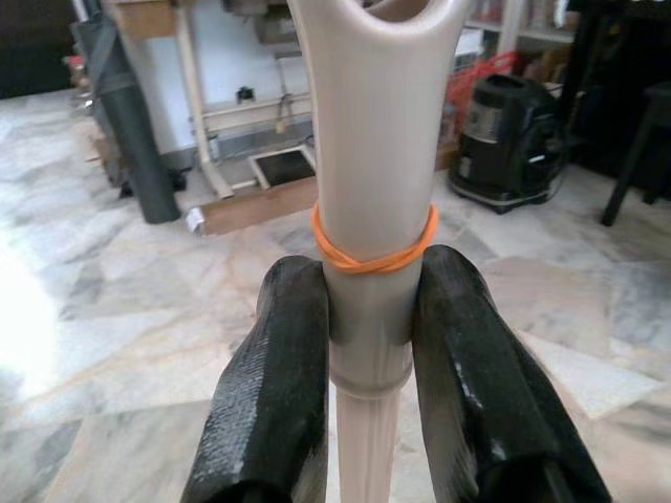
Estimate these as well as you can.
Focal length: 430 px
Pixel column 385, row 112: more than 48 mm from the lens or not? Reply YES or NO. YES
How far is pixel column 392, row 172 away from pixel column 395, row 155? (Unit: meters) 0.003 m
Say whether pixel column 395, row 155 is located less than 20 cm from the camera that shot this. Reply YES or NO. YES
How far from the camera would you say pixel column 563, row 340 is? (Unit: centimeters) 102.1 cm
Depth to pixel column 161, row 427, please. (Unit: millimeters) 898 mm
